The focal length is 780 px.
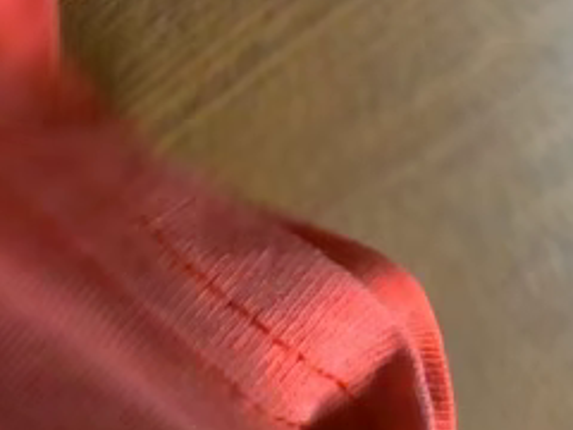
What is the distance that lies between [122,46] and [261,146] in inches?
1.07

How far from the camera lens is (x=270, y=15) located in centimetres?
12.3

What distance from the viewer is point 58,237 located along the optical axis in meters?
0.125

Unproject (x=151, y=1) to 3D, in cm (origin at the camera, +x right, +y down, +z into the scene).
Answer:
(-2.1, -3.3, 12.3)

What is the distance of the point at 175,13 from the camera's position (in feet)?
0.405

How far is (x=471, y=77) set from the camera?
126mm

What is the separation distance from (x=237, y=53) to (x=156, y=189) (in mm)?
25

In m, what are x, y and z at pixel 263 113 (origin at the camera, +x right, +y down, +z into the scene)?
(-0.003, -0.017, 0.130)

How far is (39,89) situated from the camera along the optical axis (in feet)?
0.406

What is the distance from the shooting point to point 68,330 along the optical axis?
13.0cm

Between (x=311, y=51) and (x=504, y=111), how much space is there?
0.034m

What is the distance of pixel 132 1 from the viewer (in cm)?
12.3

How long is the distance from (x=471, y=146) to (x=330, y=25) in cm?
3.2

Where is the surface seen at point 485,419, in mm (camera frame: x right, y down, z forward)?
(41, 42, 155)

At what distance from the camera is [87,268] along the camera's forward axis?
0.125 meters

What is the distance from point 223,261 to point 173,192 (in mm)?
14

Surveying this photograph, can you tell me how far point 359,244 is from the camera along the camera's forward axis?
138mm
